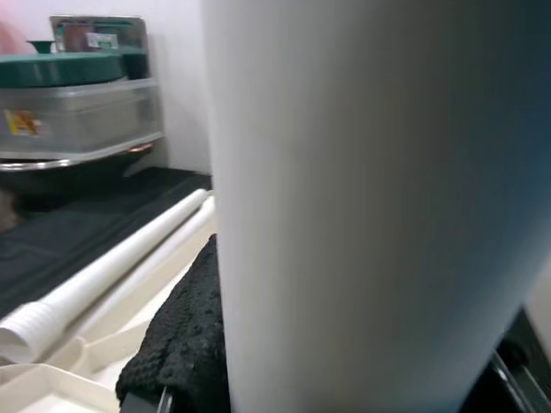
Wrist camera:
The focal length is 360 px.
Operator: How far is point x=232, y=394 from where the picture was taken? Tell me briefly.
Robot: Around 7.1 cm.
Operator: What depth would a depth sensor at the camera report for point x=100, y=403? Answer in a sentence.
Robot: That's 26.8 cm.
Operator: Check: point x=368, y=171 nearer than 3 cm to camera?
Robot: No
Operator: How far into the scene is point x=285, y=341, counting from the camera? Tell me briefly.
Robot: Estimated at 6.3 cm.
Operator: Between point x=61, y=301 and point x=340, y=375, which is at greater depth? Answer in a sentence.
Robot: Point x=61, y=301 is the more distant one.
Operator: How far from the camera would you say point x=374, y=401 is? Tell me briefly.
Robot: Somewhere near 6.5 cm.
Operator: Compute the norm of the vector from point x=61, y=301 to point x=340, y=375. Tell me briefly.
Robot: Estimated: 36.0 cm.
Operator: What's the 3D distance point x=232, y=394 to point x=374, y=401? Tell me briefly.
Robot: Roughly 2.7 cm in a straight line.
